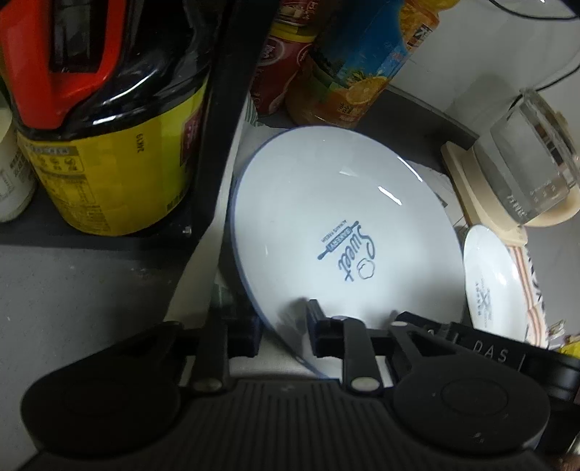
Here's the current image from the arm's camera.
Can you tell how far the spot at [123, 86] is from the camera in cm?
6.8cm
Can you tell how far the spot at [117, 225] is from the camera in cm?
12.1cm
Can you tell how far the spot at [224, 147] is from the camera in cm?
8.8cm
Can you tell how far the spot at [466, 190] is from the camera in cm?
30.5cm
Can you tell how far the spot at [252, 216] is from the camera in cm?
16.5cm
